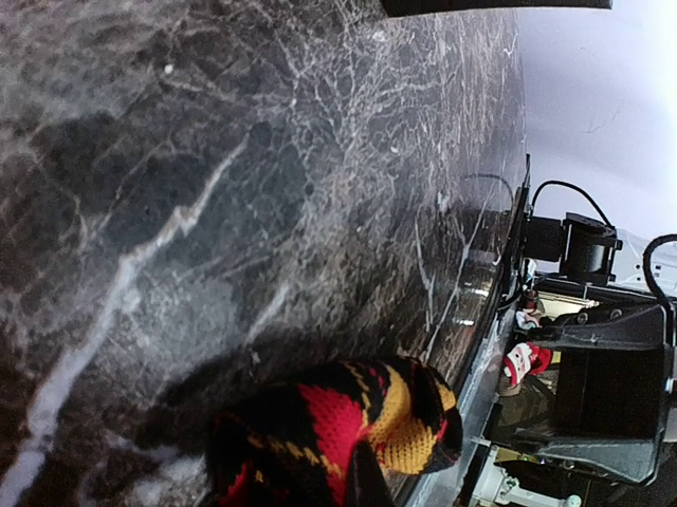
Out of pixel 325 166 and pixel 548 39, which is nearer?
pixel 325 166

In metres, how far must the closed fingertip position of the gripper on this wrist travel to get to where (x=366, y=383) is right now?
0.024

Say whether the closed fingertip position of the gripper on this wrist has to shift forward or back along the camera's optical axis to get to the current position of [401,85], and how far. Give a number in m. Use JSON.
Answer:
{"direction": "forward", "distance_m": 0.030}

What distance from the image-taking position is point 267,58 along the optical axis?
70 millimetres

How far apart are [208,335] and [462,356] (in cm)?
26.8

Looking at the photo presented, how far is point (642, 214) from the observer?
20.49 inches

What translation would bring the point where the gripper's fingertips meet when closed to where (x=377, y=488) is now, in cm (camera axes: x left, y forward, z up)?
(-0.7, -3.0, 0.7)

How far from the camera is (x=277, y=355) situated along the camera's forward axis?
0.089 meters

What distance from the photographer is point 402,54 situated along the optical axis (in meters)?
0.120

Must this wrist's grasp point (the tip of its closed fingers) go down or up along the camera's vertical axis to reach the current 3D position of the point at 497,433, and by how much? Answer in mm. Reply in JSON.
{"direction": "down", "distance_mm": 370}

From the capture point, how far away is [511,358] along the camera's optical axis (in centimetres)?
64.4

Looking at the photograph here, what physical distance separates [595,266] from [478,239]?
283 mm

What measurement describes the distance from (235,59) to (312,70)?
0.99 inches

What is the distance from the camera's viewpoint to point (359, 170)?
0.350 ft

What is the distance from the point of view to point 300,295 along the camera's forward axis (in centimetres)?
9.3

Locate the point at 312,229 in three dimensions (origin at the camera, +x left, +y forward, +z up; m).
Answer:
(0.004, 0.093, 0.006)

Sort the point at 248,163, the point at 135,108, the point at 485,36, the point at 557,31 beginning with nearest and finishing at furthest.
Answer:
the point at 135,108, the point at 248,163, the point at 485,36, the point at 557,31

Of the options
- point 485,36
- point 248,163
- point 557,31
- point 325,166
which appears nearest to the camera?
point 248,163

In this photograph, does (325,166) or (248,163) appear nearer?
(248,163)

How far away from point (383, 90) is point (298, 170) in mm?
51

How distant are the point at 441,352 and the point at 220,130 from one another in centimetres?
20.3

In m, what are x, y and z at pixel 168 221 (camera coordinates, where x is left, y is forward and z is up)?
(0.028, 0.059, 0.006)

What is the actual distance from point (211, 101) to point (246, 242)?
30 mm

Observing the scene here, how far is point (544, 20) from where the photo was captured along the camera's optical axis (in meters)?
0.431

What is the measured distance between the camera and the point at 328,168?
94 millimetres

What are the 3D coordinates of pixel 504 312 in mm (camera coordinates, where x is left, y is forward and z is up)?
(-252, 480, -83)

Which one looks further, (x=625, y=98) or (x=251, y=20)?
(x=625, y=98)
